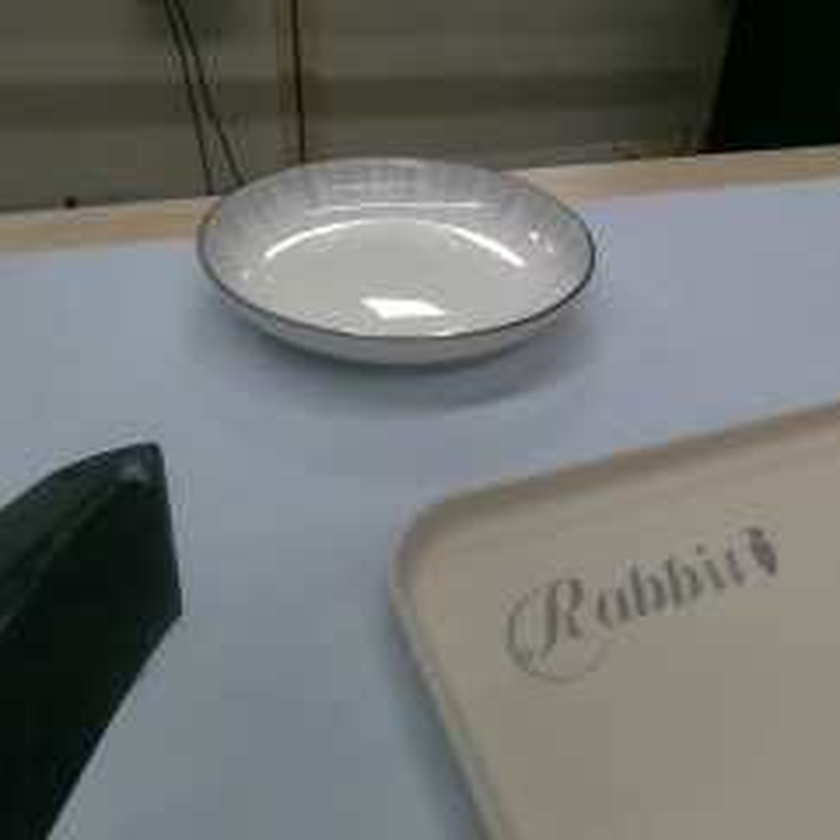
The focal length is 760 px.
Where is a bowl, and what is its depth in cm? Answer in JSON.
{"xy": [400, 260], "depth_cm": 38.7}
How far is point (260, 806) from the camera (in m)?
0.186
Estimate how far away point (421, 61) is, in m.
1.449
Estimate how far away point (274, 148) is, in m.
1.413
